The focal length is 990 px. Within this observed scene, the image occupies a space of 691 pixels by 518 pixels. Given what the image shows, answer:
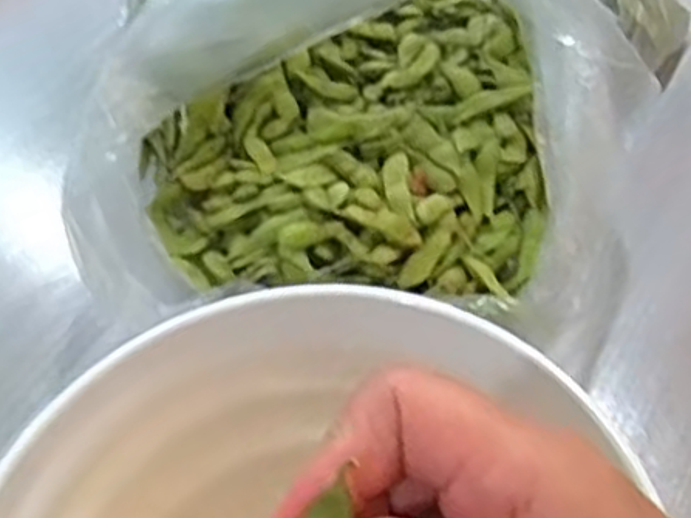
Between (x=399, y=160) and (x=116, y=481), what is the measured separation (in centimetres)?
19.1

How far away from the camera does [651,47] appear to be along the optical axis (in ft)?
1.633

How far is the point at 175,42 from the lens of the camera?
42.0 centimetres

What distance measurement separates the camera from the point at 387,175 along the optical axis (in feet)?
1.481

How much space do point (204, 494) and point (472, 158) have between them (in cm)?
20.1

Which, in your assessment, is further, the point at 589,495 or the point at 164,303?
the point at 164,303

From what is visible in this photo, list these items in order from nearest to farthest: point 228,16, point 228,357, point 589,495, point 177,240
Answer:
point 589,495 < point 228,357 < point 228,16 < point 177,240

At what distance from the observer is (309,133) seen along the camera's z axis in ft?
1.573

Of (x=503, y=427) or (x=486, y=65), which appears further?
(x=486, y=65)

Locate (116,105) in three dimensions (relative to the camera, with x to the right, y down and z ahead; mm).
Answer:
(-94, -63, 402)

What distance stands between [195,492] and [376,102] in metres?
0.231

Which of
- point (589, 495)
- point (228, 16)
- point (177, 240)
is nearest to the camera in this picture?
point (589, 495)

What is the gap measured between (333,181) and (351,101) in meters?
0.076

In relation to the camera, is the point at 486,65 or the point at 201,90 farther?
the point at 486,65

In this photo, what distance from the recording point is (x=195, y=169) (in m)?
0.472

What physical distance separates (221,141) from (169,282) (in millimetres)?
77

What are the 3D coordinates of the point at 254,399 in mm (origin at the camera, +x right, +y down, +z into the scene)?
(-33, 51, 368)

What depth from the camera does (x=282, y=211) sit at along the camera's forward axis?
44.2 cm

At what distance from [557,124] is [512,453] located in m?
0.271

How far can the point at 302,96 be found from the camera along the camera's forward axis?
1.642 feet

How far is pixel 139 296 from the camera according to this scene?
1.443ft

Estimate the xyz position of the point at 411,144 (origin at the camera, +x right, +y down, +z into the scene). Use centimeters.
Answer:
(3.2, -5.5, 46.7)

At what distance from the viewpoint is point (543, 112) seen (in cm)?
45.8
